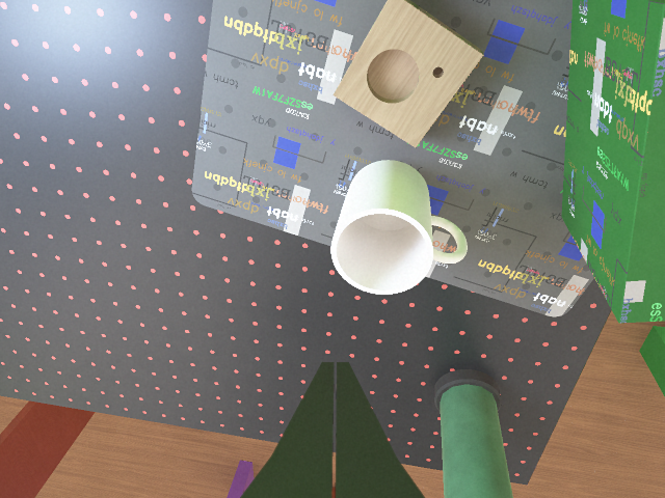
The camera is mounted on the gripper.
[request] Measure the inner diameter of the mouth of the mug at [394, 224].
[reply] around 8 cm
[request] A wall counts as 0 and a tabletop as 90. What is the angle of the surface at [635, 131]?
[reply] around 0°
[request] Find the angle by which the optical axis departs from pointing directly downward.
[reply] around 34°
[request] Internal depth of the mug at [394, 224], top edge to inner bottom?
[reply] around 11 cm
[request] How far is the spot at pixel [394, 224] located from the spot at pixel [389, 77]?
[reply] around 16 cm
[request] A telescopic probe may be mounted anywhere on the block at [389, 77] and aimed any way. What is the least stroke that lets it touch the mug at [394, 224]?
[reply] around 3 cm
